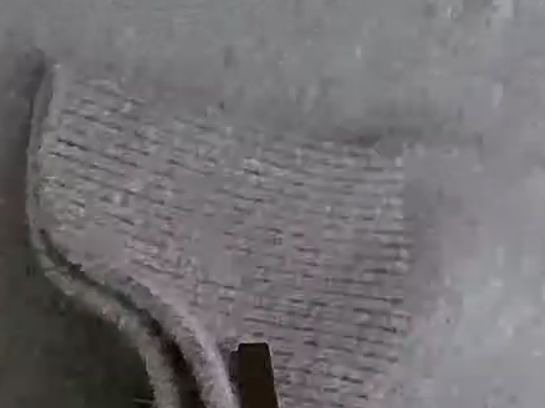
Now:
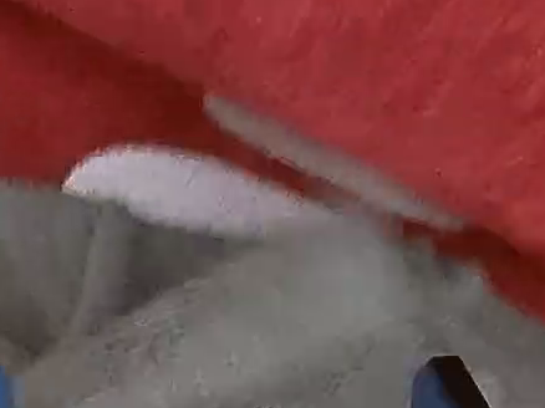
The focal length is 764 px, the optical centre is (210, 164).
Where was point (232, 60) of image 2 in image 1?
out of view
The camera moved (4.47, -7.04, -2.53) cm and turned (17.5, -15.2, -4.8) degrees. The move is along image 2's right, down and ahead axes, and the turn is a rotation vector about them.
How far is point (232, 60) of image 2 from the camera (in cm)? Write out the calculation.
Match in image 1: out of view, so can't triangulate
Depth by eye ≈ 17.6 cm
